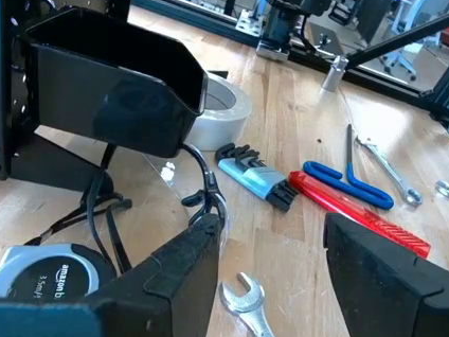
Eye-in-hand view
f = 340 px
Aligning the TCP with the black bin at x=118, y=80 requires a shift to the left.
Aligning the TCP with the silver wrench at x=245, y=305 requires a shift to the left.
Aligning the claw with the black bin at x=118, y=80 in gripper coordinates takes 8 centimetres left and 4 centimetres up.
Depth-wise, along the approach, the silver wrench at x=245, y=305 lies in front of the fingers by 8 centimetres.
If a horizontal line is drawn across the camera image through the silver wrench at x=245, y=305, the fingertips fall above it.
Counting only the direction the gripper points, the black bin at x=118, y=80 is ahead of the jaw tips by 9 centimetres.
